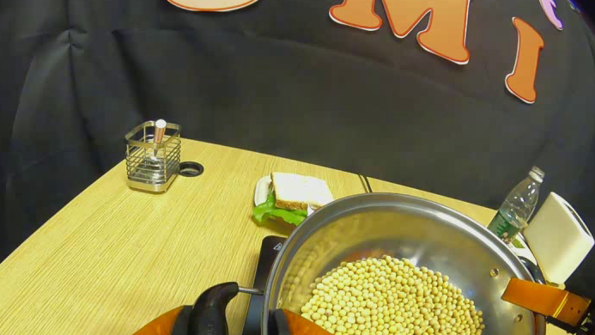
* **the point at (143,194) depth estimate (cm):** 39.6
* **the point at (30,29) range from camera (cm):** 31.9
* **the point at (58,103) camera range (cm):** 46.5
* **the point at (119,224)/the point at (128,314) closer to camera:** point at (128,314)
